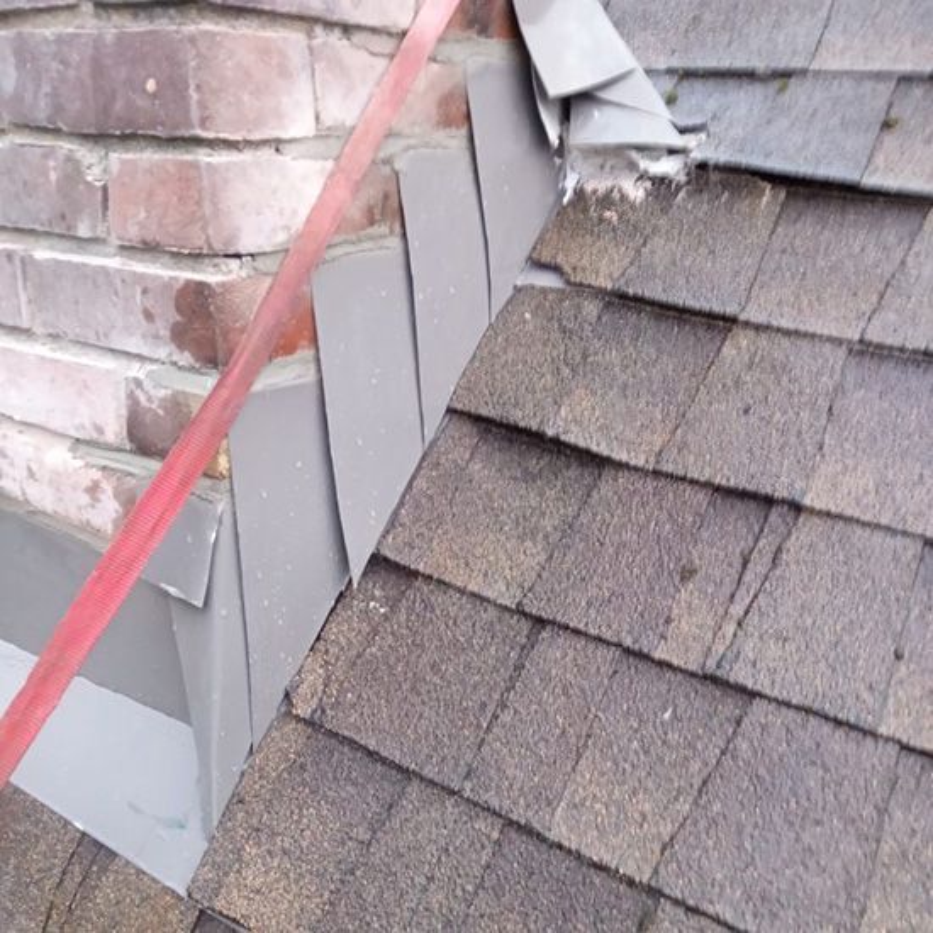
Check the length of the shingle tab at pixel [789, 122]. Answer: around 16.4cm
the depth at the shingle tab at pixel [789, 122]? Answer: About 119.5cm from the camera.
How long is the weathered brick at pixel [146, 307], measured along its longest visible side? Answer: 20.4cm end to end.
